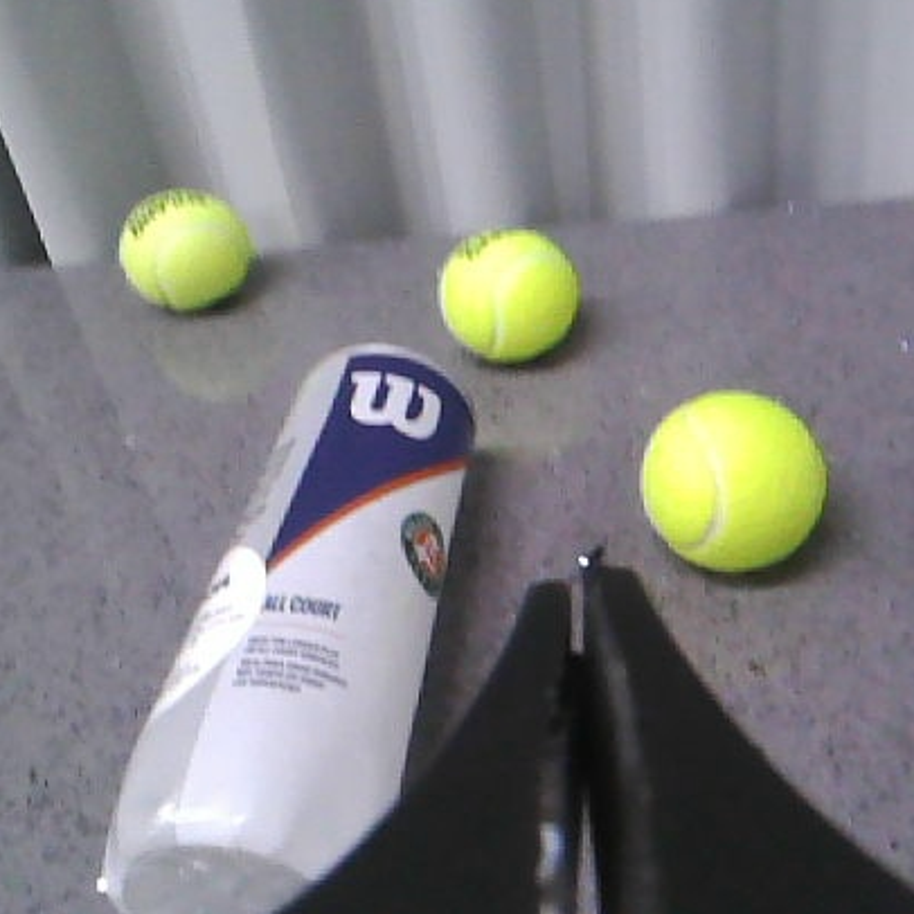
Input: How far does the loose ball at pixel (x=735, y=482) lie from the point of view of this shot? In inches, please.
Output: Around 15.0 in.
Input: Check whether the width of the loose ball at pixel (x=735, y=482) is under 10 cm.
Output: Yes
